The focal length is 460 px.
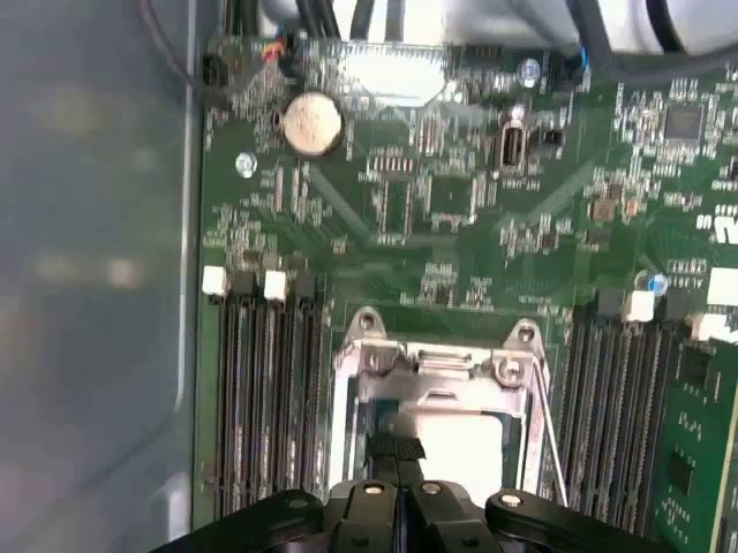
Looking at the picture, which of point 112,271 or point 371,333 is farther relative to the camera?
point 371,333

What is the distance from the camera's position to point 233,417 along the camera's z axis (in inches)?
6.76

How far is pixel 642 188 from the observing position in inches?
6.08

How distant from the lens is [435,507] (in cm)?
10.3

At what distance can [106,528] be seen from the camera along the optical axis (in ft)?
0.430

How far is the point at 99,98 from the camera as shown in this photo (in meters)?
0.113

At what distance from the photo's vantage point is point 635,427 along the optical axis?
0.525 ft

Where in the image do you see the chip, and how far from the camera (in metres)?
(462,442), 0.156 metres

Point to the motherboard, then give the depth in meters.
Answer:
(462,206), 0.159 meters

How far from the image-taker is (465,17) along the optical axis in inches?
6.00

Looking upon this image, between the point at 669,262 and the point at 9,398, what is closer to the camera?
the point at 9,398

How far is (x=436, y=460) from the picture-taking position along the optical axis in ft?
0.506

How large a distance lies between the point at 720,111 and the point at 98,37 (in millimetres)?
187

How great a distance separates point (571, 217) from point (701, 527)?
10.3 cm

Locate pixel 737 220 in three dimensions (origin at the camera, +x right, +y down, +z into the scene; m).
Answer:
(0.125, -0.021, 0.153)

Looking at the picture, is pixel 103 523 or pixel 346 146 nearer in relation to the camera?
pixel 103 523

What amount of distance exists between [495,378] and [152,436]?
11.7 cm

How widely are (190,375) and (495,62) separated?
156 millimetres

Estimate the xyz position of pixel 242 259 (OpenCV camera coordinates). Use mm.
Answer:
(-46, -8, 166)
